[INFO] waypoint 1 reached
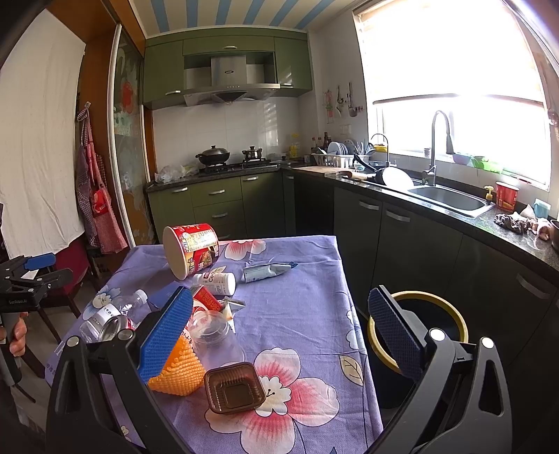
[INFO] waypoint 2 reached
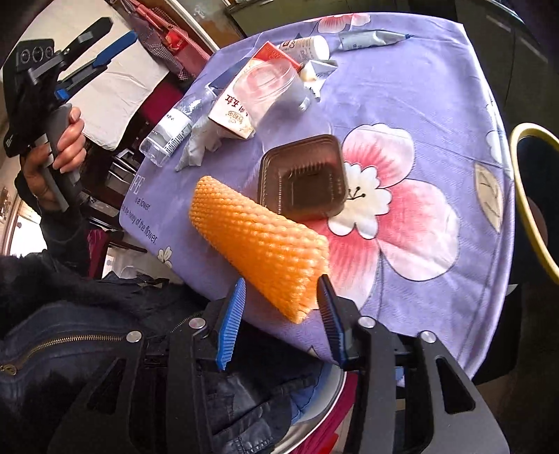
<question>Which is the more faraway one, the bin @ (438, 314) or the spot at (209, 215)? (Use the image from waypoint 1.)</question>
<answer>the spot at (209, 215)</answer>
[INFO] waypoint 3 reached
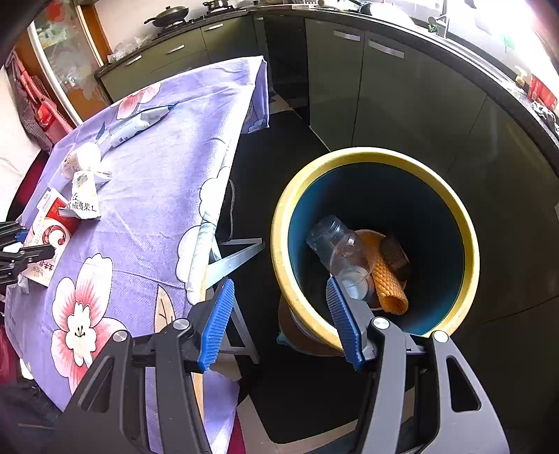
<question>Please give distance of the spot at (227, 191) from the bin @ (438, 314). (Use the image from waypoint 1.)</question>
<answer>1.82 meters</answer>
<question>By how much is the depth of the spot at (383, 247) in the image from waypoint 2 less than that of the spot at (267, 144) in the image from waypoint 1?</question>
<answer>2.21 meters</answer>
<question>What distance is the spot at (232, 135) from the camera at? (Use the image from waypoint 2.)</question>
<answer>0.25 meters</answer>
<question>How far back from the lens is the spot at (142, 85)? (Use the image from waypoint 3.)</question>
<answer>1.15 meters</answer>
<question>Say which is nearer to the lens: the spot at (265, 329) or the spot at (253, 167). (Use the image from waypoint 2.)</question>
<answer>the spot at (265, 329)</answer>
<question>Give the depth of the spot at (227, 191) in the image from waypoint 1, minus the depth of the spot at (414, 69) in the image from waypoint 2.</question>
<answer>1.72 meters</answer>
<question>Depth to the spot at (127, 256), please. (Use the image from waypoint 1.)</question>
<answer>0.57 meters</answer>
